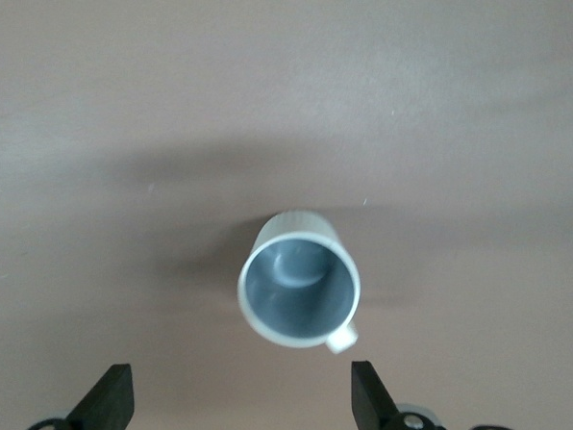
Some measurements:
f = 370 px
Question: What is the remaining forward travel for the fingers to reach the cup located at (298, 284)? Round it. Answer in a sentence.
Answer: Counting only the direction the gripper points, the cup located at (298, 284) is ahead of the jaw tips by 7 in.

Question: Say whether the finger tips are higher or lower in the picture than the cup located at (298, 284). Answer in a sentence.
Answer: In the picture, the finger tips appear lower than the cup located at (298, 284).

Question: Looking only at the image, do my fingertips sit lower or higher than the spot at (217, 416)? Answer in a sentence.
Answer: In the image, the fingertips appear higher than the spot at (217, 416).

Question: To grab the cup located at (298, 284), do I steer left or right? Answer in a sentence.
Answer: Relative to my fingers, the cup located at (298, 284) is on my right.

